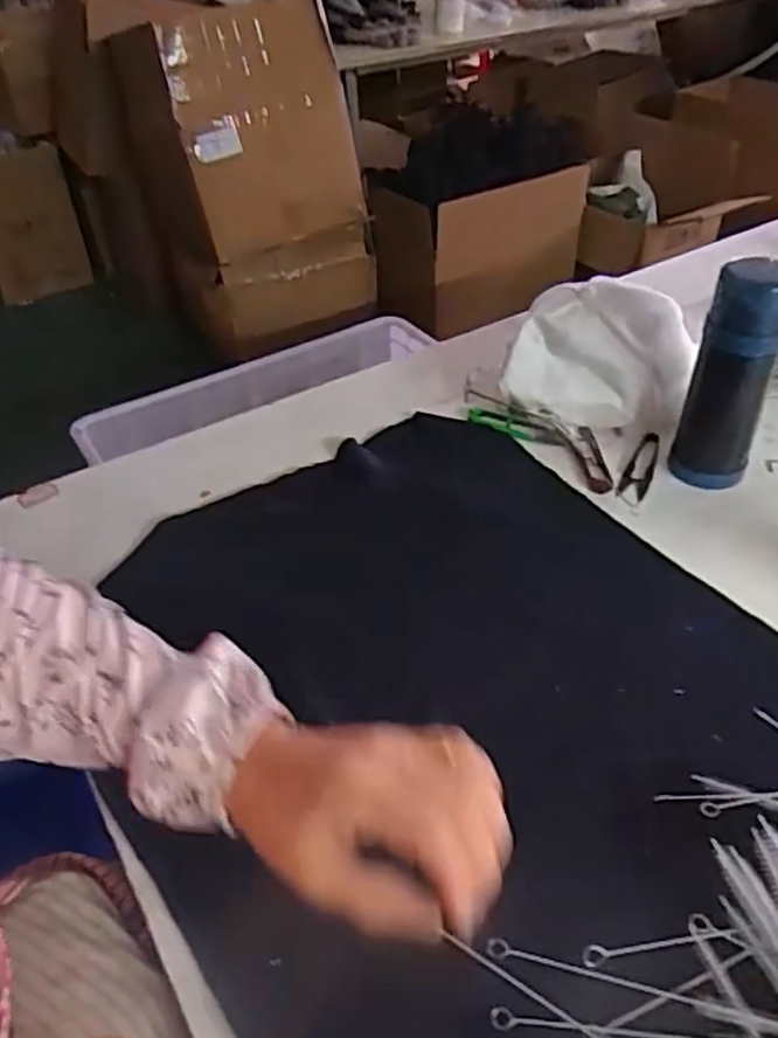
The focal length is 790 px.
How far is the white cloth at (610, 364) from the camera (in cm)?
80.0
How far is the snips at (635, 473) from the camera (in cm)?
75.6
